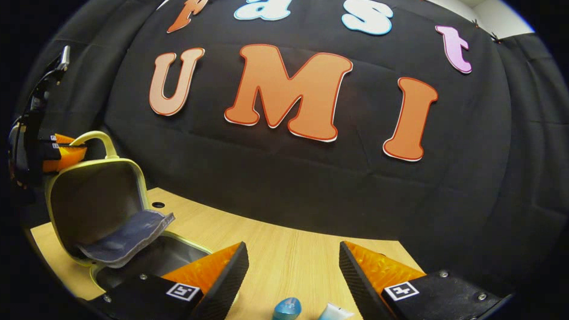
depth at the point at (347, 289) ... 14.6 in
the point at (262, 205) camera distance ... 26.2 in
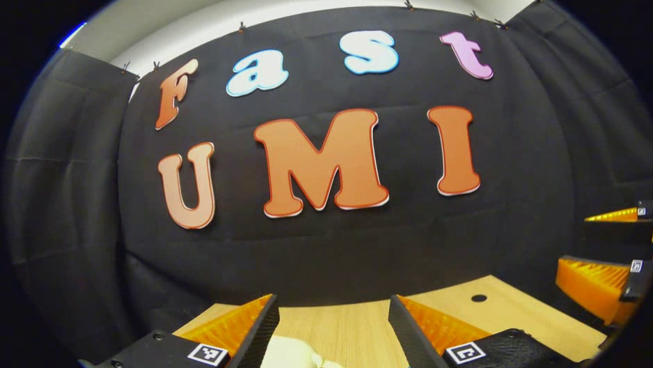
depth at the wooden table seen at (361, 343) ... 18.1 in
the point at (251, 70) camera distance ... 27.8 in
